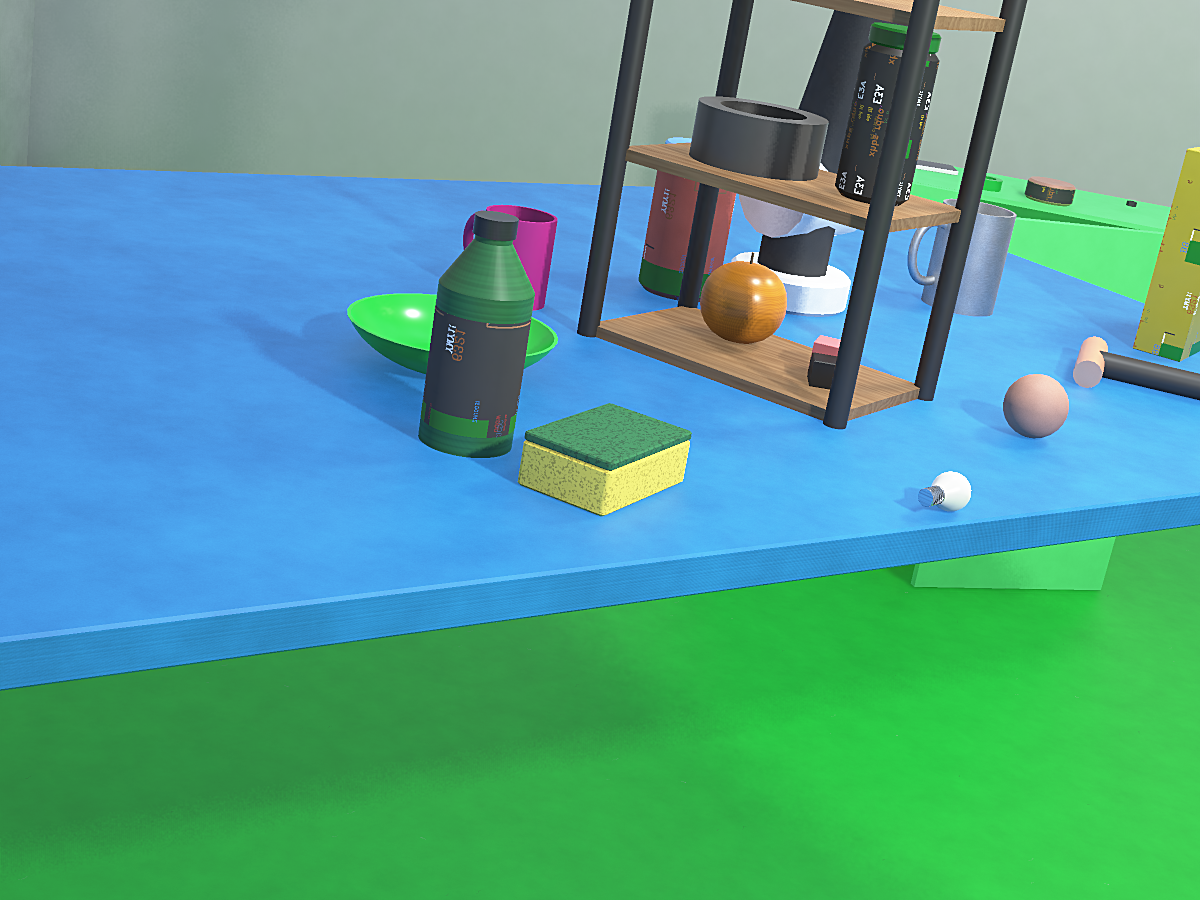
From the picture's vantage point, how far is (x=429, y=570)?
3.291 ft

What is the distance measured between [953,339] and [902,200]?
0.35 m

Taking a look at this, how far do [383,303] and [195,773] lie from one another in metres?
0.93

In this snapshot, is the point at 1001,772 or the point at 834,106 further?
the point at 1001,772

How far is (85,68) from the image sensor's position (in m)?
4.89

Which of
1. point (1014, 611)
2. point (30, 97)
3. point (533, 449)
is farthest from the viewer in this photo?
point (30, 97)

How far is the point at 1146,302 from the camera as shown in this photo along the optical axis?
5.942ft

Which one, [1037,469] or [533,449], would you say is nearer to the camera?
[533,449]

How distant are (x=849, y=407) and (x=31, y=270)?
2.261 feet

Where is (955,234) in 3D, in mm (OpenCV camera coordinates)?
(301, -183, 1463)

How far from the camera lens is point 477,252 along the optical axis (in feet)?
3.81

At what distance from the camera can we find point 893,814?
2.30 meters

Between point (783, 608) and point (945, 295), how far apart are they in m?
1.46

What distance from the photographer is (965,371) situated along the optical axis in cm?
162.7

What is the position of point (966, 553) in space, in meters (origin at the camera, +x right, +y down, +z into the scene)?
(0.264, 0.075, 1.245)

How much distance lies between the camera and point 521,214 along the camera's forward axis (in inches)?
63.29

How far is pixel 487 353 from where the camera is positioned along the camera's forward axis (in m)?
1.17
